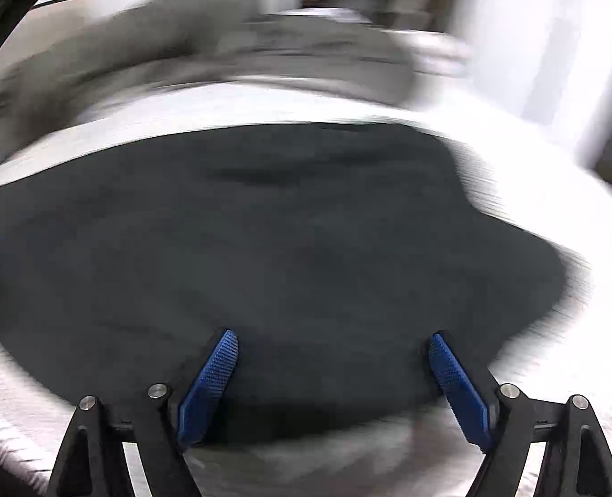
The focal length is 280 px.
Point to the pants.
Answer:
(277, 244)

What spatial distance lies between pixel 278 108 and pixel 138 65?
21.25 inches

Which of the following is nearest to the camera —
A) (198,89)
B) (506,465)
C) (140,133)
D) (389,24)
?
(506,465)

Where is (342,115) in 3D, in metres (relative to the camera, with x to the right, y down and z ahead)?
(0.052, -0.200, 0.382)

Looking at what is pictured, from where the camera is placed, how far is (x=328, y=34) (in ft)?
2.063

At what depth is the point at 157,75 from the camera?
0.545 m

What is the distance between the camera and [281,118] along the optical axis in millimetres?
364

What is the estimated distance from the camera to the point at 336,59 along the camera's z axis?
51.2cm

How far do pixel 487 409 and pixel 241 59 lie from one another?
28.55 inches

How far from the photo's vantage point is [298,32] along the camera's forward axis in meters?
0.615

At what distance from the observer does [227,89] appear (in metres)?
0.473

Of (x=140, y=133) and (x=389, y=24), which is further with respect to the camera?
(x=389, y=24)

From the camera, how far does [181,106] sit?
409mm

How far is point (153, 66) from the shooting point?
55.1 cm

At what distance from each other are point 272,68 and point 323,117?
267mm

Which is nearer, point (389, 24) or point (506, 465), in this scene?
point (506, 465)

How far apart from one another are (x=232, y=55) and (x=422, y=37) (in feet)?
3.052

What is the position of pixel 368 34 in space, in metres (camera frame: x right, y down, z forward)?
(0.175, -0.662, 0.655)
